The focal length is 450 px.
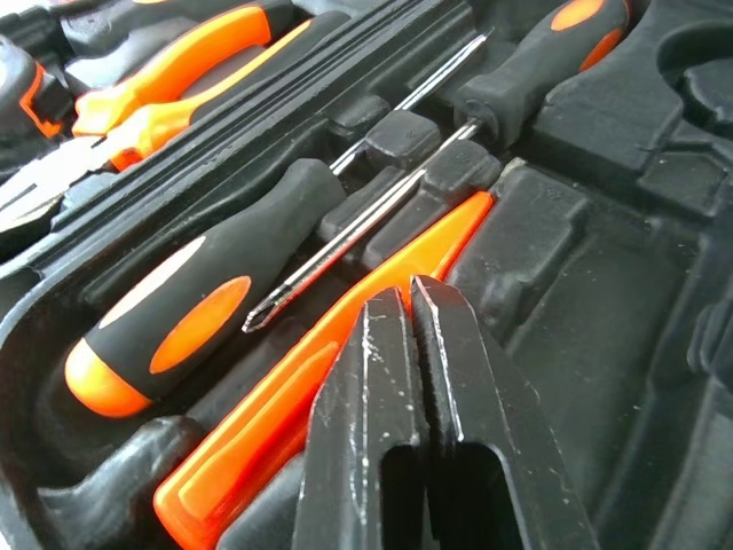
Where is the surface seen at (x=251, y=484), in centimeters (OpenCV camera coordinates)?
(-2.1, 3.9, 8.3)

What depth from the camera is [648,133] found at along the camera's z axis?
118 millimetres

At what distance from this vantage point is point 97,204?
0.112 m

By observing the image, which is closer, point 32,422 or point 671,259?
point 32,422

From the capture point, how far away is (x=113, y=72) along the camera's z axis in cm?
15.1

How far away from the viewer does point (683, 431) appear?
8.3 cm

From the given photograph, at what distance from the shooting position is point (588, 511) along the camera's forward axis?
83 mm

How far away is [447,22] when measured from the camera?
0.511 ft

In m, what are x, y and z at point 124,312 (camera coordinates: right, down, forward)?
(-0.051, 0.008, 0.094)

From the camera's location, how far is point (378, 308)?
86 millimetres

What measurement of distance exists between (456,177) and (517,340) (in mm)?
42

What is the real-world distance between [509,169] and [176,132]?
0.304 feet

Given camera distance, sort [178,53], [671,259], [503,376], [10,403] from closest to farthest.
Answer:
[503,376], [10,403], [671,259], [178,53]

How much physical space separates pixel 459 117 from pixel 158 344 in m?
0.101

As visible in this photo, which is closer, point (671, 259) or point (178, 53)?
point (671, 259)

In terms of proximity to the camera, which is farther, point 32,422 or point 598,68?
point 598,68

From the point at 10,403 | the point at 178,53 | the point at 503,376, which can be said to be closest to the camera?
the point at 503,376

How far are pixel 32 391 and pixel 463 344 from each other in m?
0.087

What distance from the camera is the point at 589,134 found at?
12.2 centimetres

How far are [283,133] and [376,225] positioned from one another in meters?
0.039

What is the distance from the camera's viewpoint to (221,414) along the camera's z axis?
9.4cm

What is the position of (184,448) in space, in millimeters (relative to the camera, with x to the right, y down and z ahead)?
(-34, 32, 83)

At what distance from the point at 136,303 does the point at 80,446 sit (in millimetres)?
30
